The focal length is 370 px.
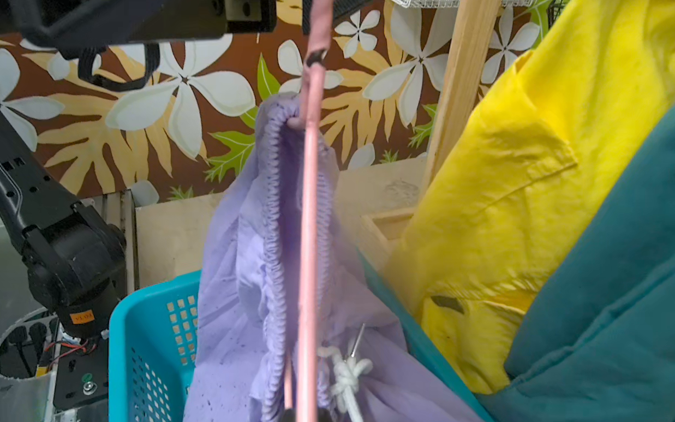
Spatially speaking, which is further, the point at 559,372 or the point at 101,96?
the point at 101,96

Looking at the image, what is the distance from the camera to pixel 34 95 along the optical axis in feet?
1.708

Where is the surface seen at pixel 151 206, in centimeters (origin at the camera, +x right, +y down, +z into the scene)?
(-34.3, -0.8, 64.2)

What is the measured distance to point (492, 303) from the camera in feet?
0.842

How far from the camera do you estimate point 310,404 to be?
7.7 centimetres

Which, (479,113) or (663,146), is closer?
(663,146)

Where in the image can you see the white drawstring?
(346, 368)

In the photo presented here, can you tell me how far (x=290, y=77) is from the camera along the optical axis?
70.7cm

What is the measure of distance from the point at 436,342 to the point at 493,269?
135mm

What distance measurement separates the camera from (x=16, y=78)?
50.0 cm

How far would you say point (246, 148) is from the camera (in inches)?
29.12

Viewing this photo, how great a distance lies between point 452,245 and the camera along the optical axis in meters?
0.245

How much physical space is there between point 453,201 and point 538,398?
10.6 cm

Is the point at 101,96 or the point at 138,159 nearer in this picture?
the point at 101,96

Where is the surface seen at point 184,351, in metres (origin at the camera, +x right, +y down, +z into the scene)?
(-0.169, 0.144, 0.384)

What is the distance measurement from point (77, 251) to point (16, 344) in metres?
0.174

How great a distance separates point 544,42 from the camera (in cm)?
15.4

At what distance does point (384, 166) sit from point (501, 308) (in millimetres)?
596
